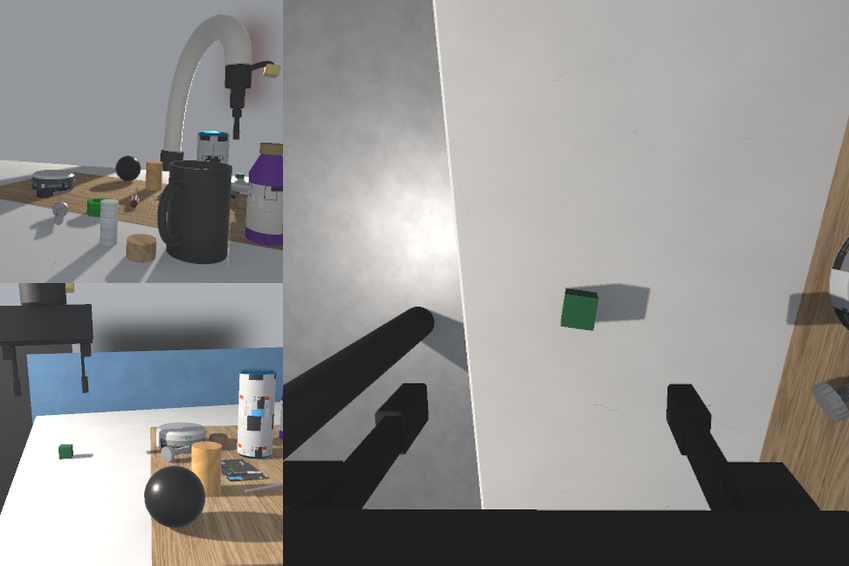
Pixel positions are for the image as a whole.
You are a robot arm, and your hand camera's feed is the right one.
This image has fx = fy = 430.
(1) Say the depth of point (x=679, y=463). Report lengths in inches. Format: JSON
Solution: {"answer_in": 11.1}
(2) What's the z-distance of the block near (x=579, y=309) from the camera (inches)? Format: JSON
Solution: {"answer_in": 9.7}
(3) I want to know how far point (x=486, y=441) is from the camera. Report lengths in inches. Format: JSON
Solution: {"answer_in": 11.1}
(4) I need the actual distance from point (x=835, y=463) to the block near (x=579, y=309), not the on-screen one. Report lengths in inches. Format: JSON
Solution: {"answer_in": 8.0}
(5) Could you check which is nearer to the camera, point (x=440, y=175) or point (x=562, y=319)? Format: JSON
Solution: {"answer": "point (x=562, y=319)"}
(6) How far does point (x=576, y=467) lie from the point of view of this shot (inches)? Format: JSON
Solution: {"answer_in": 11.2}
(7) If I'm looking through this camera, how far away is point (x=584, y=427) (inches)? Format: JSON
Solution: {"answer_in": 11.0}
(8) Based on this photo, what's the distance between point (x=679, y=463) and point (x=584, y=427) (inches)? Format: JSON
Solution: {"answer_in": 2.7}
